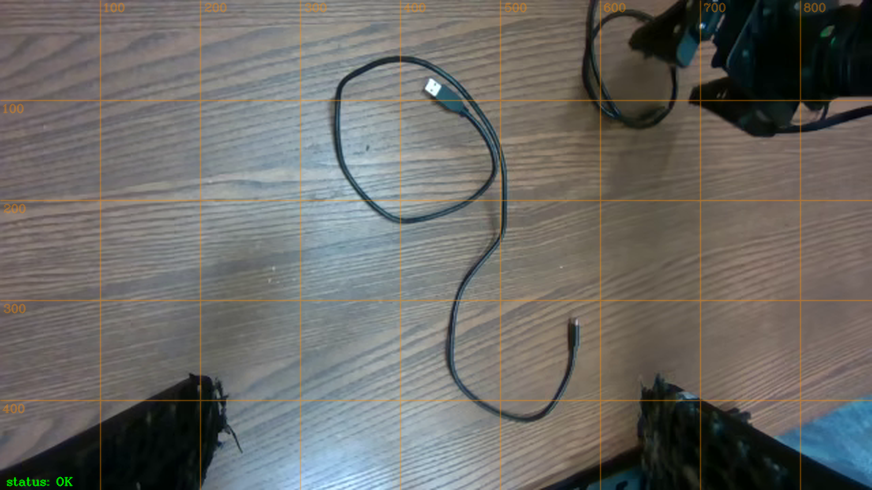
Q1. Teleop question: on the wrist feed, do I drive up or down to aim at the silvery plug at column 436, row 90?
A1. Up

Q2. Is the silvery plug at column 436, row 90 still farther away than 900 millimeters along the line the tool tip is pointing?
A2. No

